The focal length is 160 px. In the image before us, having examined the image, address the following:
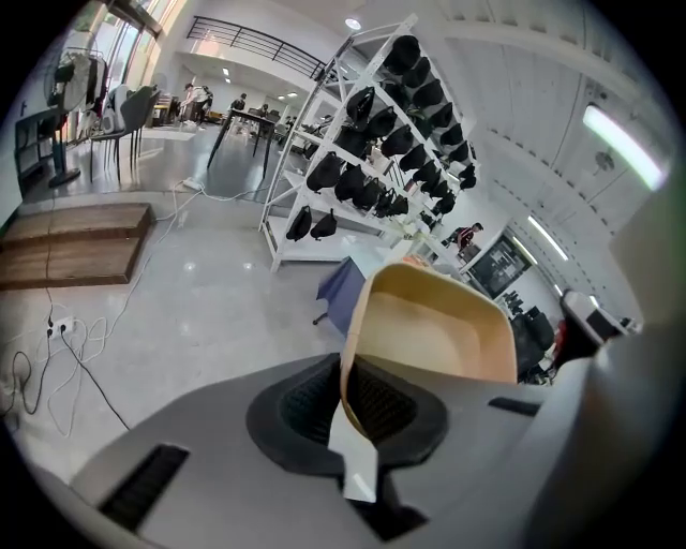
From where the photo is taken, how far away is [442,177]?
1394 mm

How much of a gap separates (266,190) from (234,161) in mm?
1024

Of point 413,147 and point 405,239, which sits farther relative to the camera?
point 413,147

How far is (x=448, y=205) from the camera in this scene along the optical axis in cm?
175.7

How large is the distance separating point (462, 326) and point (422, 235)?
2.214 feet

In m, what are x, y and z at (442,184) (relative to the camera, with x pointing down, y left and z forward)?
(-0.967, -1.078, 1.444)

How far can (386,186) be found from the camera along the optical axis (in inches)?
46.86

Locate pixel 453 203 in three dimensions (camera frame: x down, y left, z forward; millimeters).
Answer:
(-944, -1474, 1777)

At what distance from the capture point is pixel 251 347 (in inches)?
33.35

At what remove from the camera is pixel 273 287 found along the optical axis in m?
1.220

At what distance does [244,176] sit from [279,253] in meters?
1.354

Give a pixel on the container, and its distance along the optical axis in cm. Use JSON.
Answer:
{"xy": [435, 332], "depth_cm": 15.7}

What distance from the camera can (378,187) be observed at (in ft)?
3.523

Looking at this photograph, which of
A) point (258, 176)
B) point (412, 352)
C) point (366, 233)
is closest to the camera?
point (412, 352)

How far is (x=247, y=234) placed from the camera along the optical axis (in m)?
1.452

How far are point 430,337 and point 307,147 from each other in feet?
19.085

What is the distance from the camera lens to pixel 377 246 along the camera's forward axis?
8.245 ft

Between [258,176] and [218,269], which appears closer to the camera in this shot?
[218,269]
